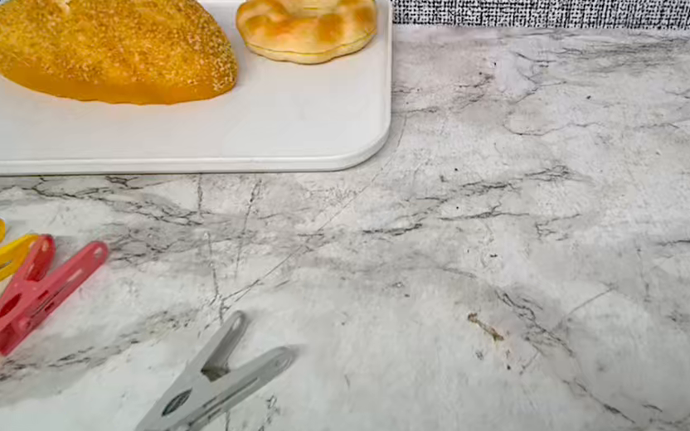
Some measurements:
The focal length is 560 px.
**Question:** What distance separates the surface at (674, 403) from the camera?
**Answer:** Approximately 20.4 centimetres.

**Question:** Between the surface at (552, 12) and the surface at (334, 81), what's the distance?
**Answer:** That's roughly 19.4 centimetres.

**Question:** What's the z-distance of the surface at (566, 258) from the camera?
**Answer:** It's 25.8 centimetres away.

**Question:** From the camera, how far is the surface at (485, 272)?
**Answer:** Close to 25.9 centimetres.

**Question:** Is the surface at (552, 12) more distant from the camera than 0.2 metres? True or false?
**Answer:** true

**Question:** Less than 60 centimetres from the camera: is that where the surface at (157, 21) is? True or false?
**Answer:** true

